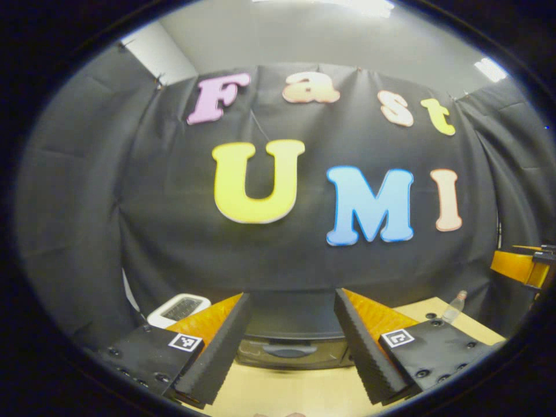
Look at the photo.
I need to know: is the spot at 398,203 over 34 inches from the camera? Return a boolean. False
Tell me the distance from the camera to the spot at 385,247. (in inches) 20.5 inches
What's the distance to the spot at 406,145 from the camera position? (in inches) 20.1 inches
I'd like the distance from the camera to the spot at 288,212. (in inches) 21.4 inches
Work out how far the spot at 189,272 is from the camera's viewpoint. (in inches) 23.2 inches
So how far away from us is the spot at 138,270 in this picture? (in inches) 24.0 inches
